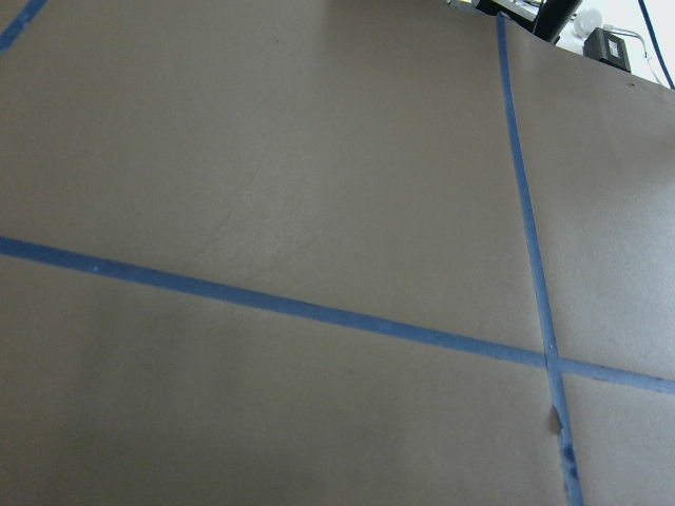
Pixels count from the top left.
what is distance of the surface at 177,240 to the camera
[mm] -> 288
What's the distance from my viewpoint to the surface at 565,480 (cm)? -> 28.2
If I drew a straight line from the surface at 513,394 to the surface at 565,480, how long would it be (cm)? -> 5.4
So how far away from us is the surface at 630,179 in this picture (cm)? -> 46.6
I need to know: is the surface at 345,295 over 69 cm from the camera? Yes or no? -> No.
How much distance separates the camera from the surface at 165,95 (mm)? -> 345
